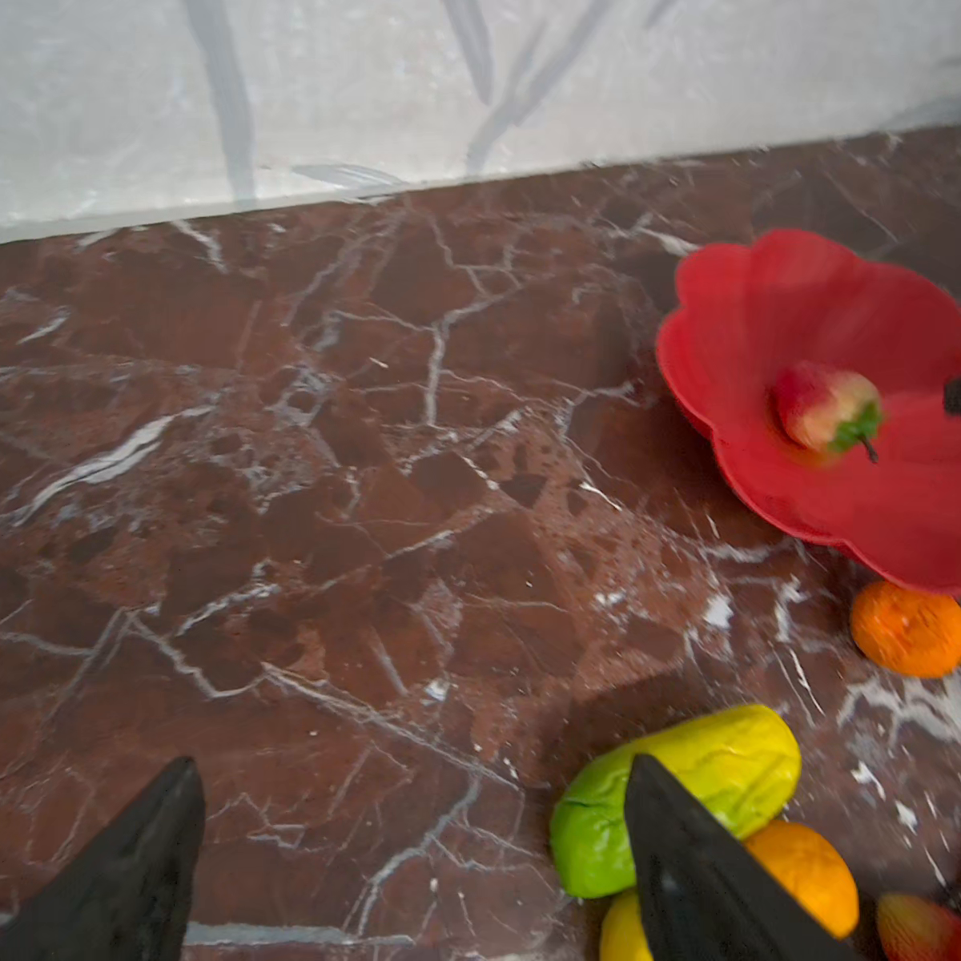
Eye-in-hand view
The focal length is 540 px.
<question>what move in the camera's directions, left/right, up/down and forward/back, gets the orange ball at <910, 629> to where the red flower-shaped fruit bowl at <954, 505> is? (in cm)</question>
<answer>7.9 cm right, 5.9 cm up, 5.6 cm forward.</answer>
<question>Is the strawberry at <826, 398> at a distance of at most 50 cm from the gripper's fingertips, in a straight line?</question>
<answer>Yep.</answer>
